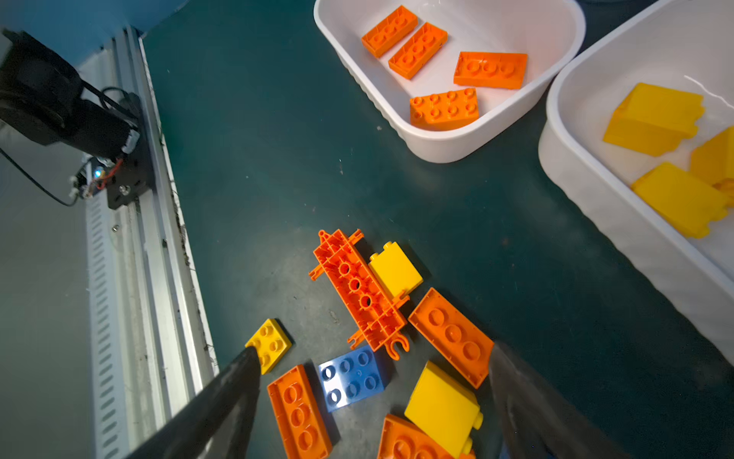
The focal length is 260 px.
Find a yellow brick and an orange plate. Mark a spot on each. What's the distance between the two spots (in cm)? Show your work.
Yellow brick: pixel (440, 409), depth ≈ 16.9 cm
Orange plate: pixel (450, 337), depth ≈ 19.8 cm
Offset in the image plane ≈ 3.5 cm
Depth offset = 19.8 − 16.9 = 2.9 cm
Distance = √(offset in the image plane² + depth offset²) = √(3.5² + 2.9²) = 4.5 cm
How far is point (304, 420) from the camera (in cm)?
20.4
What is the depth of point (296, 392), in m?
0.213
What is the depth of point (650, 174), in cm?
17.7
